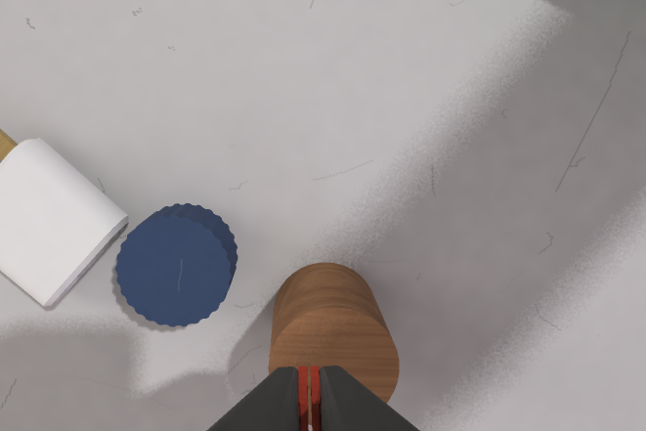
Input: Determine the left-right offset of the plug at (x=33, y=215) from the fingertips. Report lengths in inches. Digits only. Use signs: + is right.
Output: -3.3
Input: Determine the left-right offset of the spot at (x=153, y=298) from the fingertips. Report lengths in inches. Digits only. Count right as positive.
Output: -1.9
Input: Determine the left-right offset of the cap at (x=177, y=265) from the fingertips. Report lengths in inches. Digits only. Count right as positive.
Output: -1.6
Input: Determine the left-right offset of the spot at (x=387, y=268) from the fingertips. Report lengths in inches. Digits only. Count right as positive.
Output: 1.1
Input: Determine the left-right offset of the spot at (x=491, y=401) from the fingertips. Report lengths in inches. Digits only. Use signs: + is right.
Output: 2.7
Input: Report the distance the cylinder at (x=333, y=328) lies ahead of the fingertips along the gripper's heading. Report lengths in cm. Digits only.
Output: 4.8
